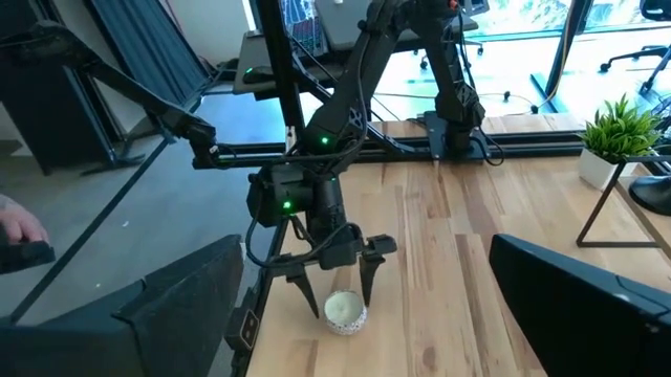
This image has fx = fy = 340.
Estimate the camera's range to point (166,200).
214.6 centimetres
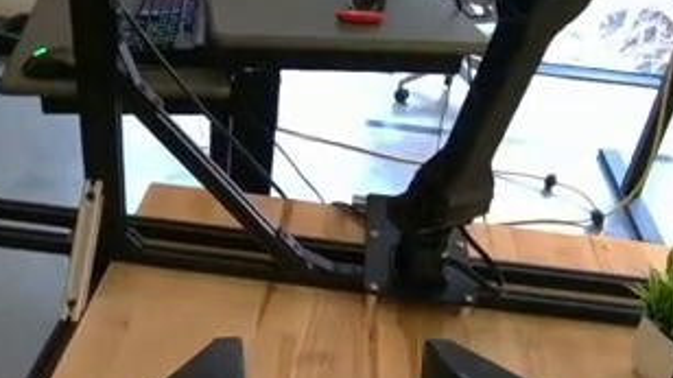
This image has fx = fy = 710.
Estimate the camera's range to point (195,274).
82.2 centimetres
